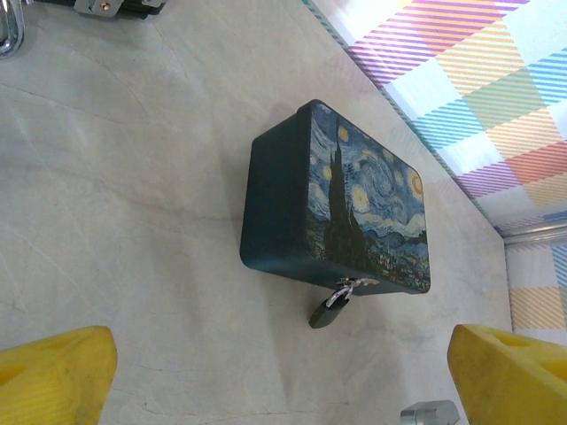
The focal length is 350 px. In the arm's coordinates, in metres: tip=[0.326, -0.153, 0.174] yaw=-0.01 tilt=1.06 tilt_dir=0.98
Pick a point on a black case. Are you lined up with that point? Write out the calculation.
Black case: at (333, 212)
Spot straight below the gripper: (91, 347)
Offset right in the image ≈ 0.123 m
Offset up in the image ≈ 0.091 m
Image right, in the arm's axes = (cos(yaw), sin(yaw)) = (cos(-0.01), sin(-0.01)) = (1.000, -0.010)
Image up, in the arm's axes = (-sin(yaw), cos(yaw)) = (0.010, 1.000)
Move = offset right × image right + offset up × image up = 0.123 × (1.000, -0.010) + 0.091 × (0.010, 1.000) = (0.124, 0.090) m
Goal = tip + move = (0.326, -0.153) + (0.124, 0.090) = (0.450, -0.063) m
Length of the move = √(0.124² + 0.090²) = 0.153 m
Lined up (within 0.02 m)? 0.153 ≥ 0.02, so no
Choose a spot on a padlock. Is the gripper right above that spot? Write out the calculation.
Padlock: at (330, 309)
Spot straight below the gripper: (91, 347)
Offset right in the image ≈ 0.174 m
Offset up in the image ≈ 0.030 m
Image right, in the arm's axes = (cos(yaw), sin(yaw)) = (cos(-0.01), sin(-0.01)) = (1.000, -0.010)
Image up, in the arm's axes = (-sin(yaw), cos(yaw)) = (0.010, 1.000)
Move = offset right × image right + offset up × image up = 0.174 × (1.000, -0.010) + 0.030 × (0.010, 1.000) = (0.174, 0.028) m
Goal = tip + move = (0.326, -0.153) + (0.174, 0.028) = (0.500, -0.125) m
Length of the move = √(0.174² + 0.028²) = 0.176 m
Lined up (within 0.02 m)? 0.176 ≥ 0.02, so no
